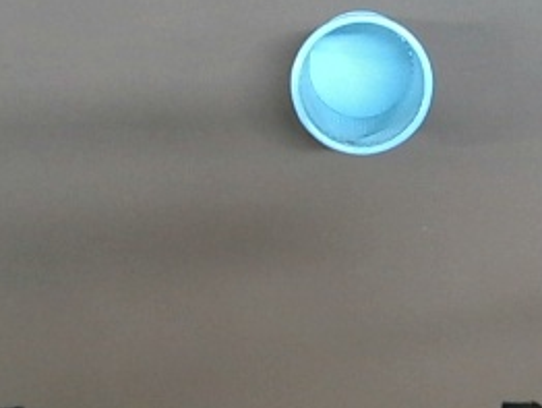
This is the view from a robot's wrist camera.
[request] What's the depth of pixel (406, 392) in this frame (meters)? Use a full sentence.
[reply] Seen from the camera, pixel (406, 392) lies at a depth of 0.661 meters.
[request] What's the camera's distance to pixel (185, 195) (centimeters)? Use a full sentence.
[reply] Seen from the camera, pixel (185, 195) lies at a depth of 63.7 centimeters.
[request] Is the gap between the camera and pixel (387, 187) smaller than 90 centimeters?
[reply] yes
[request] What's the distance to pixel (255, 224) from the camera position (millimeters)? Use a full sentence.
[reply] From the viewpoint of this photo, pixel (255, 224) is 637 millimeters away.
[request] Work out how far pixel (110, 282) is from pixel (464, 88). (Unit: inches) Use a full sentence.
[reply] A straight line from pixel (110, 282) to pixel (464, 88) would be 12.6 inches long.
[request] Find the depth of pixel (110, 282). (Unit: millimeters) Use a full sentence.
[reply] Pixel (110, 282) sits 664 millimeters from the camera.
